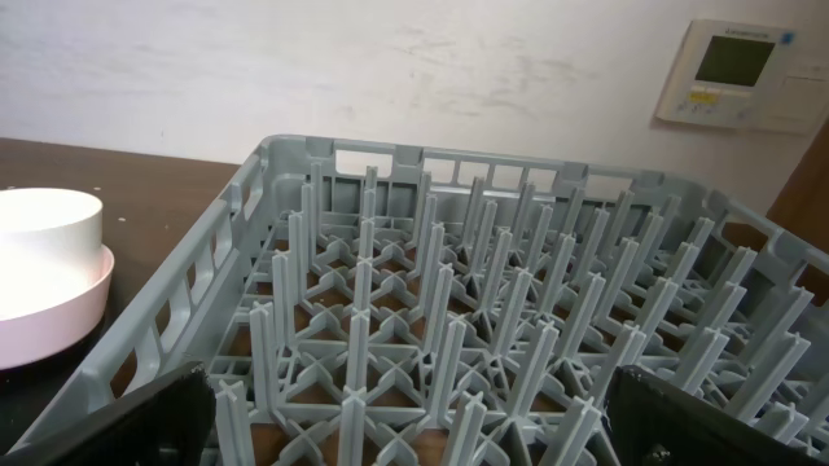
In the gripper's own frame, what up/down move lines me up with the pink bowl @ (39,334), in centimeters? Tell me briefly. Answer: It's 9.3 cm down in the gripper's frame.
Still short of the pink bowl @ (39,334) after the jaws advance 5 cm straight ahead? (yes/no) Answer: yes
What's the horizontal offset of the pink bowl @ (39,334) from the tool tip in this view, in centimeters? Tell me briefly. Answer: Estimate: 23.0 cm left.
